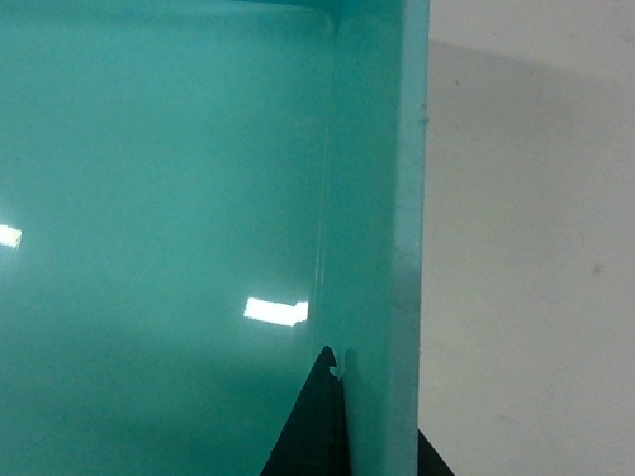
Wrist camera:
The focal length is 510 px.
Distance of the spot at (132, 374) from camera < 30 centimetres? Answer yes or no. Yes.
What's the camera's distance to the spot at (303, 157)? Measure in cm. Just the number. 16.6
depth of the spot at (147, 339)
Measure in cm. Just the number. 15.2
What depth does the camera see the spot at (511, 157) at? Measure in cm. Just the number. 17.2
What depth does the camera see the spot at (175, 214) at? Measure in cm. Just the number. 16.1
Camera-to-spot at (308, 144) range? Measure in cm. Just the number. 16.7
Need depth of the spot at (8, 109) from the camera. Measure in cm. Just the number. 16.8
